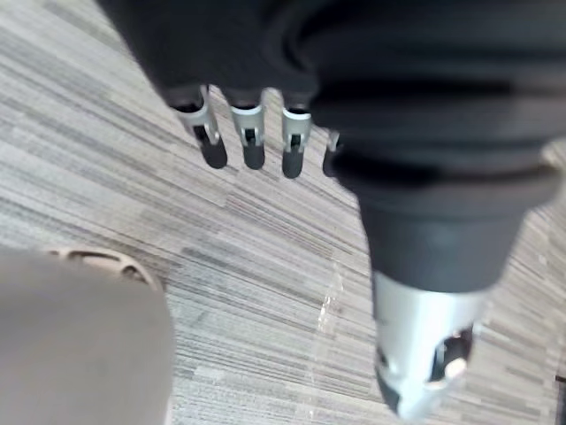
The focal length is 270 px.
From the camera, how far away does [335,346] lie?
0.612m

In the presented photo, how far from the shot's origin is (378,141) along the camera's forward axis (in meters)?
0.063

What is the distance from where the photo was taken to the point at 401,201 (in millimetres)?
67

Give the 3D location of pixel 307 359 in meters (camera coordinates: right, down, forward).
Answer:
(0.037, 0.300, 0.583)

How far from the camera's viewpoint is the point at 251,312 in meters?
0.547

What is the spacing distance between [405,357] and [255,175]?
1.671ft

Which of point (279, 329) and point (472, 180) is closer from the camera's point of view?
point (472, 180)

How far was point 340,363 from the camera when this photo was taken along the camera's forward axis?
61.3 cm

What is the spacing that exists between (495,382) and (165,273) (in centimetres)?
97.7

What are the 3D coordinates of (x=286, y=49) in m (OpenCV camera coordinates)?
(-0.001, -0.040, 0.062)

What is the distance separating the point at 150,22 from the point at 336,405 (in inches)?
28.18

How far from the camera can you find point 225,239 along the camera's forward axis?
543mm

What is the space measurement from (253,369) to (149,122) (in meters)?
0.523

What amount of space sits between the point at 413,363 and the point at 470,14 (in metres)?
0.119

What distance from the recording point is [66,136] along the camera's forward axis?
0.462m

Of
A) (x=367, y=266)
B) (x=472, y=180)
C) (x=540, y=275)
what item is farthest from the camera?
(x=540, y=275)

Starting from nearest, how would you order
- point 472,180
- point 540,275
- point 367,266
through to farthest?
point 472,180 < point 367,266 < point 540,275

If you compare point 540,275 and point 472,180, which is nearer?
point 472,180

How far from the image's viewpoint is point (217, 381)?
20.09 inches

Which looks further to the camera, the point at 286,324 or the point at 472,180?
the point at 286,324

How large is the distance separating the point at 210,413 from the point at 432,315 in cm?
54.8

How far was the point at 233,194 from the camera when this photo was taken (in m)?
0.558

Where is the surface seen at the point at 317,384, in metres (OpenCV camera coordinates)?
(0.060, 0.358, 0.587)
